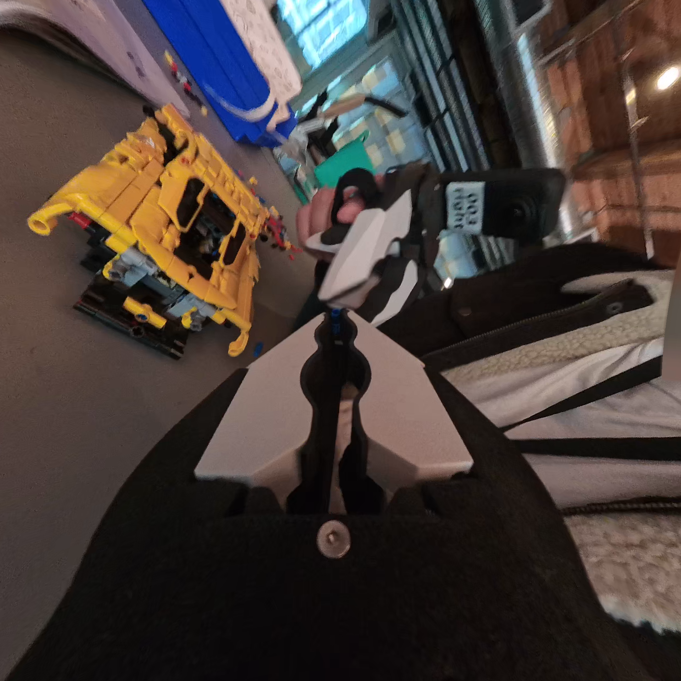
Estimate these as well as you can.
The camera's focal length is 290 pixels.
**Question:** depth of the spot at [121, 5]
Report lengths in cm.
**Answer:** approximately 35.7 cm

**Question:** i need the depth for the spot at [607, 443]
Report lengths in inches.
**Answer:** approximately 8.9 in

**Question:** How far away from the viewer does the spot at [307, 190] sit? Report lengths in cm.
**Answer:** approximately 96.6 cm

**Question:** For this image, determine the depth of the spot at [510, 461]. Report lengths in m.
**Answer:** approximately 0.067 m

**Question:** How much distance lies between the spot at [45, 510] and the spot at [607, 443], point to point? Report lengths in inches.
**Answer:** approximately 13.5 in

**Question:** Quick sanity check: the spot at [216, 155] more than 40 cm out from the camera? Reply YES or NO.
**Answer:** NO

